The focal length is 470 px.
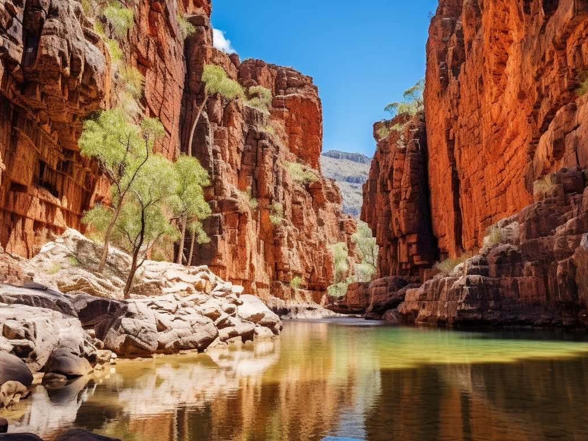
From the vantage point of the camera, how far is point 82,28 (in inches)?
897

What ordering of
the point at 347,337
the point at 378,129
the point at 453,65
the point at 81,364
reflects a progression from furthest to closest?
the point at 378,129
the point at 453,65
the point at 347,337
the point at 81,364

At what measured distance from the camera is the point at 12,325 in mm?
9184

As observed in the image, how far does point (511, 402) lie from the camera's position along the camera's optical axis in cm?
631

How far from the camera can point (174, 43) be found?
149ft

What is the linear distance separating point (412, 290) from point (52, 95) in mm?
24049

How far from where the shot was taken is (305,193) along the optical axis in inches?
2628

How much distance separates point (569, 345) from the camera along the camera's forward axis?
1364cm

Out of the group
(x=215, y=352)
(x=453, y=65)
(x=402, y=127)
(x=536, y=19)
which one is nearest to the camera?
(x=215, y=352)

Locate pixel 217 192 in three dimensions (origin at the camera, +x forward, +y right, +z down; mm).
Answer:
(45891, -7403, -2703)

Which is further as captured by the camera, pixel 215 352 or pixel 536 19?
pixel 536 19

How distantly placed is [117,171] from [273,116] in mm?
51572

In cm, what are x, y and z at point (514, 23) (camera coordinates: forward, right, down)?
(3192, 1543, -1381)

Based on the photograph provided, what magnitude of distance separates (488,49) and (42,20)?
30.1 metres

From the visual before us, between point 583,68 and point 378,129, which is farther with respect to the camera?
point 378,129

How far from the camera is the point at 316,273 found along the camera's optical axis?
64.4m

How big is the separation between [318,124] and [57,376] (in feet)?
243

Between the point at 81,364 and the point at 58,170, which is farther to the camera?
the point at 58,170

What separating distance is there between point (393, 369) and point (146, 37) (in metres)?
36.9

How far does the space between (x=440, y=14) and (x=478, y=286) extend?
1534 inches

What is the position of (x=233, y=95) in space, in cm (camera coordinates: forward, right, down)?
(5060, -645, -1342)

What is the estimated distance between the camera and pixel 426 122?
5061 centimetres

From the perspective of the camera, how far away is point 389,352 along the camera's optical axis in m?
13.5
